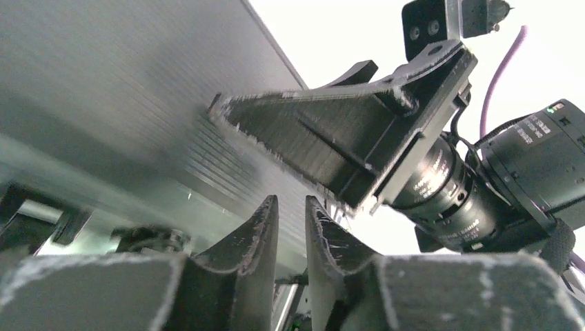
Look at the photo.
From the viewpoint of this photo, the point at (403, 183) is 15.4 cm away.
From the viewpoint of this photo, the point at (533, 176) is 17.4 cm away.
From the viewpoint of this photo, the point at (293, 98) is 13.3 cm away.
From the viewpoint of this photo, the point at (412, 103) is 14.4 cm away.
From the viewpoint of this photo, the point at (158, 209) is 15.1 cm away.
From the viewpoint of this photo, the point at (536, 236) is 19.2 cm away.
